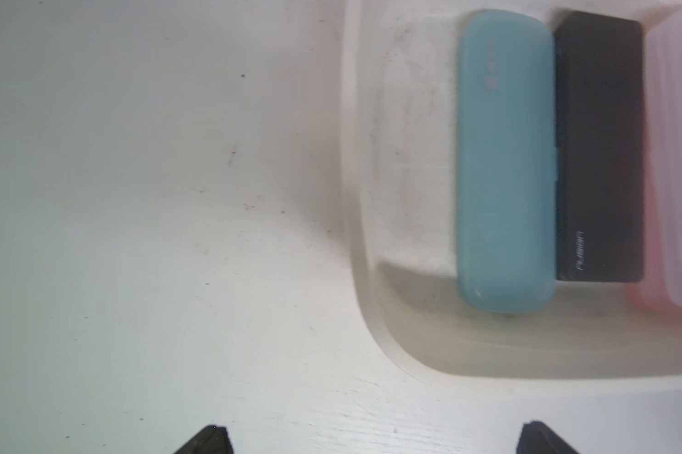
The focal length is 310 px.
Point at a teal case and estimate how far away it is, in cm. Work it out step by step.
Position in the image: (505, 55)
Opposite edges: (457, 161), (555, 162)
Span in pixels = √((555 - 457)² + (162 - 161)²) = 98 px
Physical span ≈ 7.9 cm
Depth = focal length · physical span / span in pixels = 310 · 7.9 / 98 = 25.0 cm
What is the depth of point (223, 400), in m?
0.219
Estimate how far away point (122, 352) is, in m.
0.210
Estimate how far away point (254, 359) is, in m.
0.223
